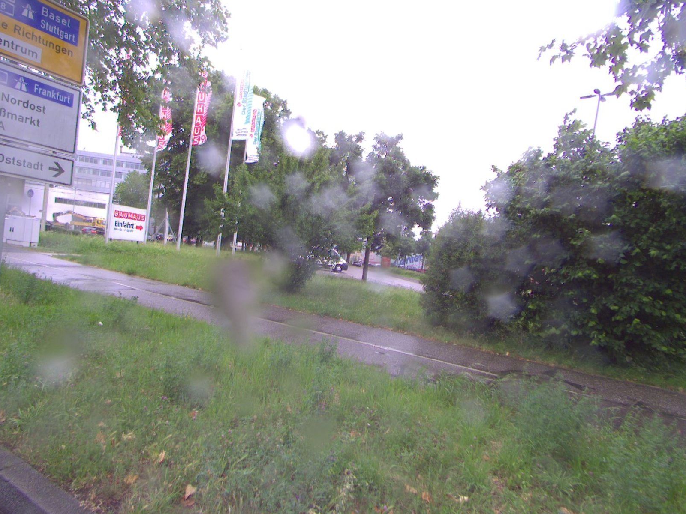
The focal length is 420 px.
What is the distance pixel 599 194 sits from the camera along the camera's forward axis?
823 centimetres

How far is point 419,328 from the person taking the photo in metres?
10.2

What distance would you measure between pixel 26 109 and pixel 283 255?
791cm

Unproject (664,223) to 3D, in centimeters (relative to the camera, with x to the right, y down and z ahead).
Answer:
(583, -58, 800)

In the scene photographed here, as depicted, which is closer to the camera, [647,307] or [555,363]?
[647,307]

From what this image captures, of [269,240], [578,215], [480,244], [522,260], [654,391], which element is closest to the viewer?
[654,391]

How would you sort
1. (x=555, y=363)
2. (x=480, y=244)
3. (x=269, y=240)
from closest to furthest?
(x=555, y=363)
(x=480, y=244)
(x=269, y=240)

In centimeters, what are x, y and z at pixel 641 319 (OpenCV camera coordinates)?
(614, 125, 899)

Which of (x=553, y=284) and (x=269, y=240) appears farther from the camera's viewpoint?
(x=269, y=240)

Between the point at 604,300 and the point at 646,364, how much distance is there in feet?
4.43

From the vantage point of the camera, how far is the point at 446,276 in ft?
34.5

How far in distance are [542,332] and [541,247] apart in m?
2.17

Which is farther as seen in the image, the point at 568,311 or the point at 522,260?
the point at 522,260

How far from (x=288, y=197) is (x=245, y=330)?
5.04m

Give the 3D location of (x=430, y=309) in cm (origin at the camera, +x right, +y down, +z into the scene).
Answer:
(212, 125, 1037)

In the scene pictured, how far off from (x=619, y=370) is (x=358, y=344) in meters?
4.74

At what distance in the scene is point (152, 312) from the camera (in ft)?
24.2

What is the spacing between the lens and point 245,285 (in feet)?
46.1

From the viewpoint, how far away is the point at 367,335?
8.78 m

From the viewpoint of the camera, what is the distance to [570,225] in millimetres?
8462

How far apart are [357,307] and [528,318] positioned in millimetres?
3980

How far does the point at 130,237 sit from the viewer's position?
25.8 metres

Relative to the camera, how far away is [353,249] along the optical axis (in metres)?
13.0
